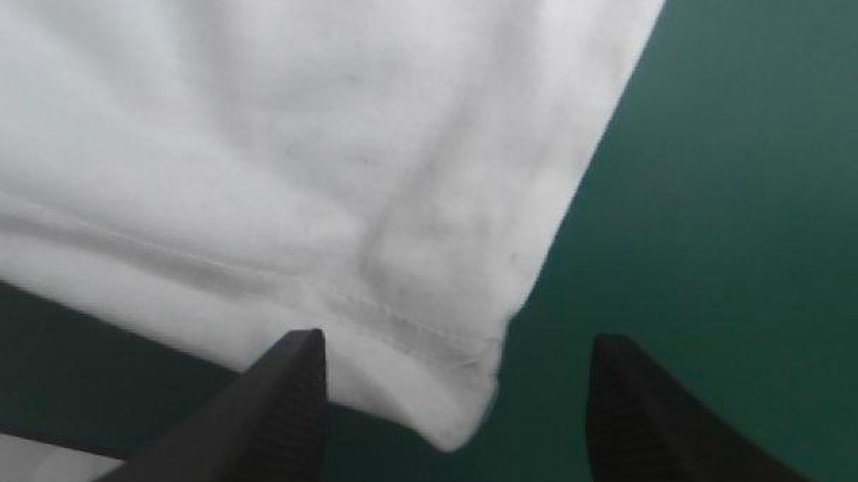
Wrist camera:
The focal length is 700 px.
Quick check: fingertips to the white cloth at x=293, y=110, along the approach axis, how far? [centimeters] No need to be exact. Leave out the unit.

3

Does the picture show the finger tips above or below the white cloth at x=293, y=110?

below

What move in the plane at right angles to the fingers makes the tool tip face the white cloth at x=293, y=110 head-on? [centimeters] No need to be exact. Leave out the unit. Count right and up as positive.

(-3, 4)

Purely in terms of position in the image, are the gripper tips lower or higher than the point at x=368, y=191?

lower

